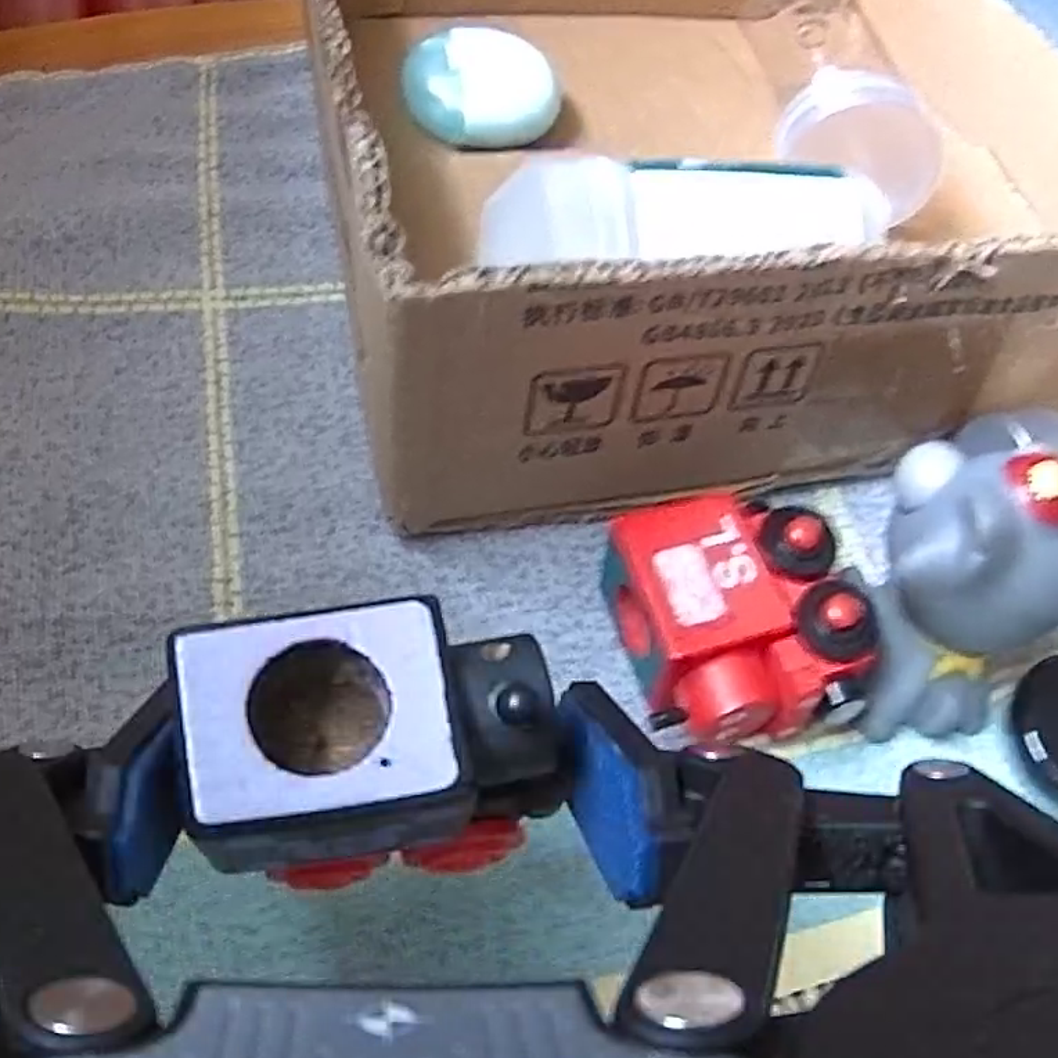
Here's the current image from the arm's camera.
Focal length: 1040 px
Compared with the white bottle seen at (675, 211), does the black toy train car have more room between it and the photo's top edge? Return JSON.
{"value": "yes"}
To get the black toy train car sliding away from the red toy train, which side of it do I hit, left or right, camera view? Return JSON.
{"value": "right"}
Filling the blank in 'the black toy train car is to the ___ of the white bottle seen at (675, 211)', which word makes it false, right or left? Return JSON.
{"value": "right"}
